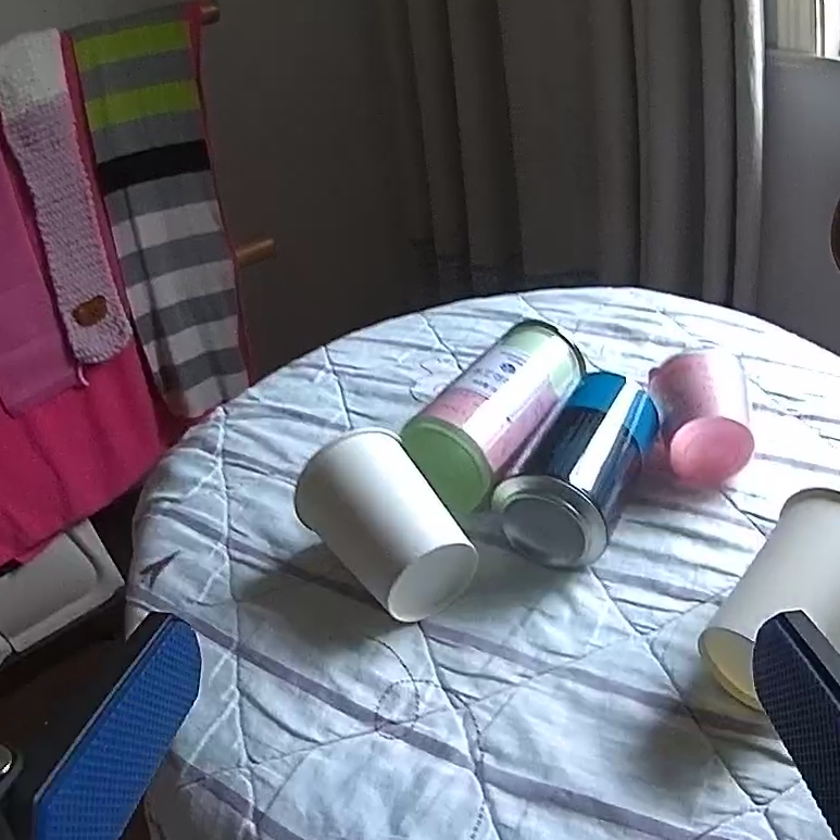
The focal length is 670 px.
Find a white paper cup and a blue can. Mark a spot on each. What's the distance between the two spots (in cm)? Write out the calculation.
White paper cup: pixel (363, 496), depth ≈ 33.3 cm
Blue can: pixel (562, 496), depth ≈ 33.0 cm
Offset across the image ≈ 9.9 cm
Depth offset = 33.3 - 33.0 = 0.3 cm
Total distance = √(offset across the image² + depth offset²) = √(9.9² + 0.3²) = 9.9 cm
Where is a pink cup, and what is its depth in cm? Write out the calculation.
Location: (701, 388)
Edge pixels: (689, 352), (723, 483)
Size in pixels = √((723 - 689)² + (483 - 352)²) = 135 px
Real size ≈ 8.6 cm
Distance = focal length × real size / size in pixels = 670 × 8.6 / 135 = 42.7 cm
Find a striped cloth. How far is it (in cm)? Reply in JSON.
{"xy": [134, 64], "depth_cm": 89.2}
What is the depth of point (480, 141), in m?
1.246
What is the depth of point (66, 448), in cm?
101.5
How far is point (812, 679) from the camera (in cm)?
8.7
